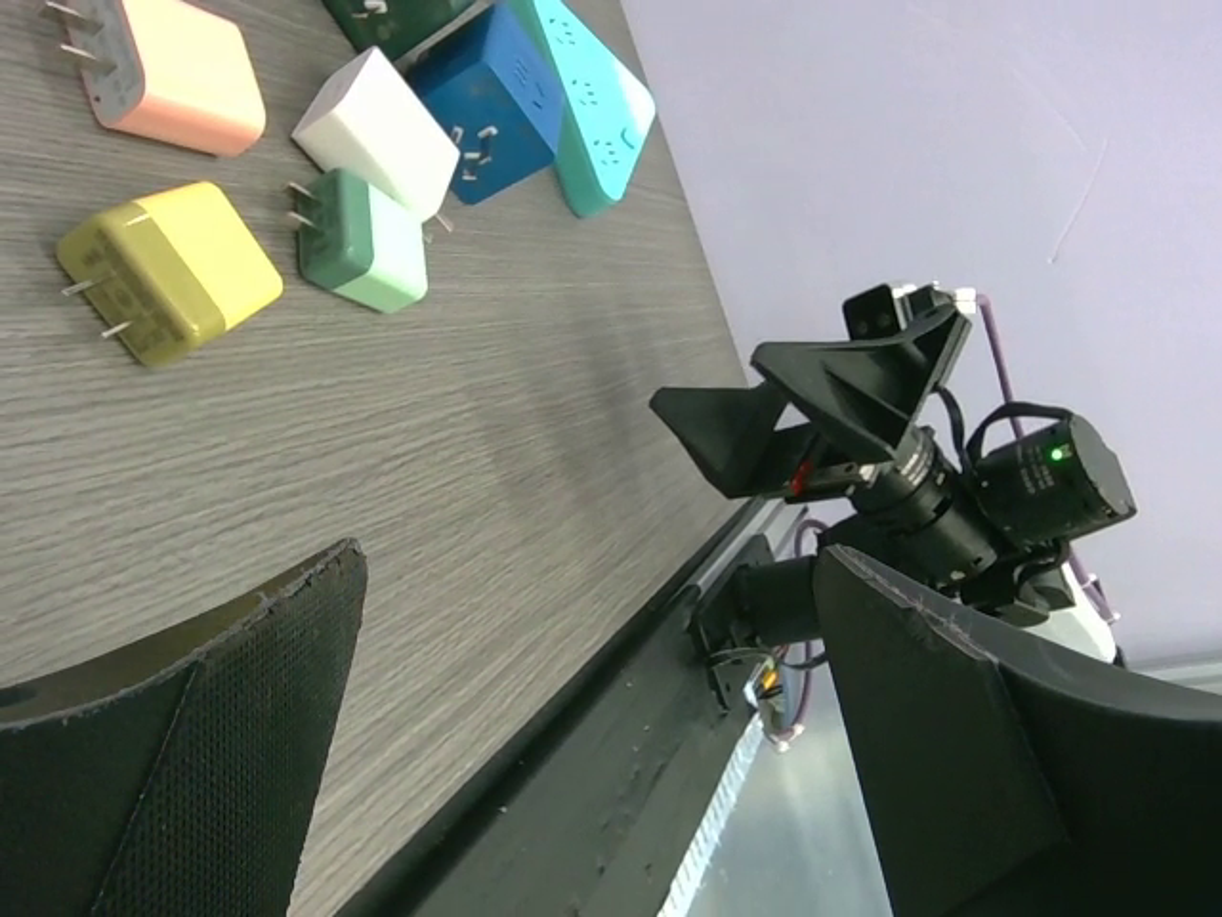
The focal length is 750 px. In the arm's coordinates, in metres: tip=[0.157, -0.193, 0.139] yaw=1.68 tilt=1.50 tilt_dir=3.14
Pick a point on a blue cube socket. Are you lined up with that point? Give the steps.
Blue cube socket: at (485, 81)
Spot straight below the gripper: (196, 662)
Error right in the picture ≈ 0.022 m
Error up in the picture ≈ 0.264 m
Picture right, in the arm's axes = (cos(yaw), sin(yaw)) = (cos(1.68), sin(1.68)) = (-0.109, 0.994)
Picture up, in the arm's axes = (-sin(yaw), cos(yaw)) = (-0.994, -0.109)
Move = error right * picture right + error up * picture up = 0.022 * (-0.109, 0.994) + 0.264 * (-0.994, -0.109) = (-0.265, -0.007) m
Target = tip + move = (0.157, -0.193) + (-0.265, -0.007) = (-0.108, -0.200) m
Length of the move = sqrt((-0.265)^2 + (-0.007)^2) = 0.265 m
Lined up (within 0.02 m)? 0.265 >= 0.02, so no
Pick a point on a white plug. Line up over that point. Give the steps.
White plug: at (367, 125)
Spot straight below the gripper: (196, 662)
Error right in the picture ≈ -0.014 m (measured parallel to the ground, though from here the point appears right of the landing spot)
Error up in the picture ≈ 0.204 m
Picture right, in the arm's axes = (cos(yaw), sin(yaw)) = (cos(1.68), sin(1.68)) = (-0.109, 0.994)
Picture up, in the arm's axes = (-sin(yaw), cos(yaw)) = (-0.994, -0.109)
Move = error right * picture right + error up * picture up = -0.014 * (-0.109, 0.994) + 0.204 * (-0.994, -0.109) = (-0.201, -0.036) m
Target = tip + move = (0.157, -0.193) + (-0.201, -0.036) = (-0.044, -0.229) m
Length of the move = sqrt((-0.201)^2 + (-0.036)^2) = 0.204 m
Lined up already (within 0.02 m)? 0.204 >= 0.02, so no
